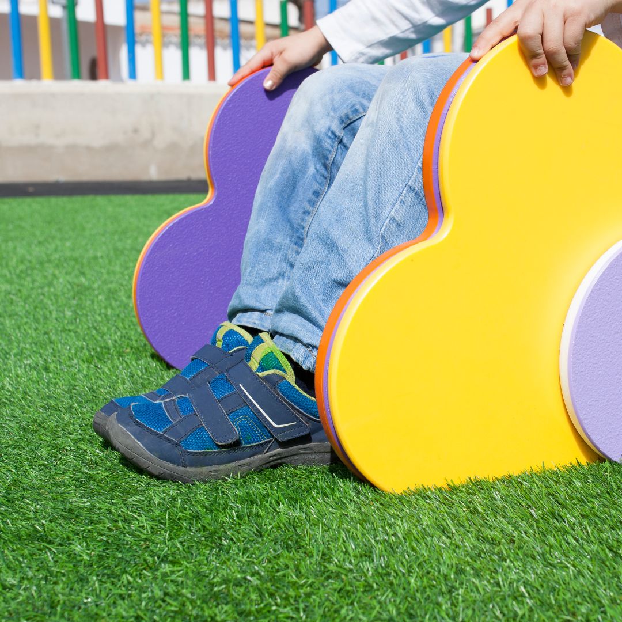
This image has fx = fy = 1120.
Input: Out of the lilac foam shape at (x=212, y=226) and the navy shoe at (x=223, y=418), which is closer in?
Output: navy shoe
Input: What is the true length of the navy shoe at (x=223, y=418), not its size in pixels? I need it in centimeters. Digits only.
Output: 17.2
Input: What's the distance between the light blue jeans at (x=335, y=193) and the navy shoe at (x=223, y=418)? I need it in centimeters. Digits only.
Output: 20.8
